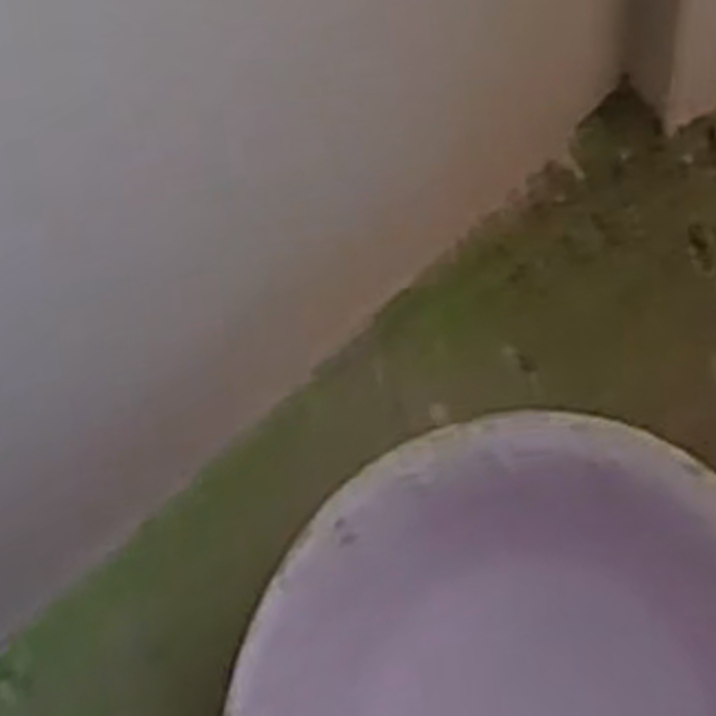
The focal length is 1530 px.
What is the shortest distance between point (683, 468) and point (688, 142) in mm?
234

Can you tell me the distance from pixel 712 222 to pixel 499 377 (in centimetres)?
13.8

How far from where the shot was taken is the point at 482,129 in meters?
0.76

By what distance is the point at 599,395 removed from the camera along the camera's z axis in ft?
2.53

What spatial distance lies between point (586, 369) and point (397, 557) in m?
0.16

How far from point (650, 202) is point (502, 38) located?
0.395ft

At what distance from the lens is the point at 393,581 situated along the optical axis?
69.9 cm

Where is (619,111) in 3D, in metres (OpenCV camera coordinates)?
(0.142, -0.134, 0.814)

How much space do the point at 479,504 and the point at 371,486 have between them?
56 millimetres

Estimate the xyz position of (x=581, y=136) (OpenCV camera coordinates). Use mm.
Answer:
(119, -118, 802)

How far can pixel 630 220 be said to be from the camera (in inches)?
30.86

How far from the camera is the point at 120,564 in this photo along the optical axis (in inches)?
30.03

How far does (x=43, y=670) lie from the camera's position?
761 mm

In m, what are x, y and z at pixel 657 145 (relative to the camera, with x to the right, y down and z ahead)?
(0.159, -0.113, 0.796)

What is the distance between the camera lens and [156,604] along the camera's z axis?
761mm

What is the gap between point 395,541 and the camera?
2.202ft

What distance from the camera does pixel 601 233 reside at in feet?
2.57

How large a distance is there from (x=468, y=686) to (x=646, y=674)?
0.08 metres

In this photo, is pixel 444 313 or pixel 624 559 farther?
pixel 444 313
